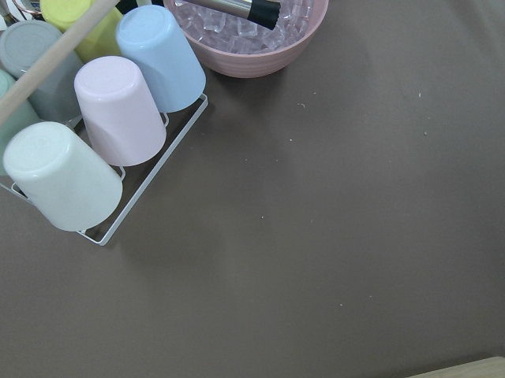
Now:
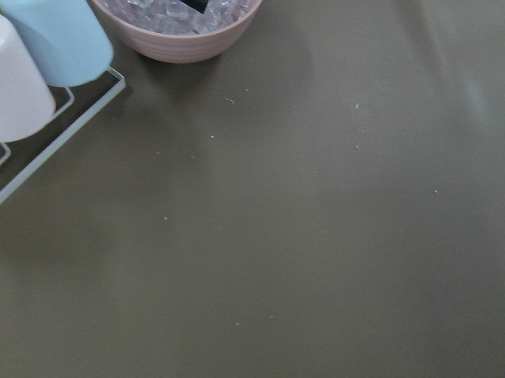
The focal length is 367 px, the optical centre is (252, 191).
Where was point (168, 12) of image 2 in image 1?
[240, 33]
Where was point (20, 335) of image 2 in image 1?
[157, 329]
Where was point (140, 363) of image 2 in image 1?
[261, 345]
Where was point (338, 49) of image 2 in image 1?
[393, 42]
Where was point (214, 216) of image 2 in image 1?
[304, 211]
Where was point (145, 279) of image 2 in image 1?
[253, 272]
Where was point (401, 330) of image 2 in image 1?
[492, 299]
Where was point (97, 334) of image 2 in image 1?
[220, 323]
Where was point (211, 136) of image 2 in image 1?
[290, 139]
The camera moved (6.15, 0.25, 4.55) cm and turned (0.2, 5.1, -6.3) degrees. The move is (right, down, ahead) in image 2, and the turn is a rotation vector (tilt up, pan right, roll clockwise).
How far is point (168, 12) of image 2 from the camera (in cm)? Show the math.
Same point in image 1: (240, 33)
Lens distortion: small
Corrected for the turn = (240, 33) rotated by (-0.2, -5.1, 6.3) degrees = (225, 32)
Shift in x = 225 - 168 = 57 px
Pixels from centre = 225 - 252 = -27 px
Depth = (focal length * move right - pixels from centre * move ahead) / shift = (367 * 6.15 - (-27) * 4.55) / 57 = (2257.05 - (-122.85)) / 57 = 2379.9 / 57 = 41.8 cm
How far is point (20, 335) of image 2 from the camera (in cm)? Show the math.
Same point in image 1: (157, 329)
Lens distortion: small
Corrected for the turn = (157, 329) rotated by (-0.2, -5.1, 6.3) degrees = (106, 321)
Shift in x = 106 - 20 = 86 px
Pixels from centre = 106 - 252 = -146 px
Depth = (focal length * move right - pixels from centre * move ahead) / shift = (367 * 6.15 - (-146) * 4.55) / 86 = (2257.05 - (-664.3)) / 86 = 2921.35 / 86 = 34.0 cm
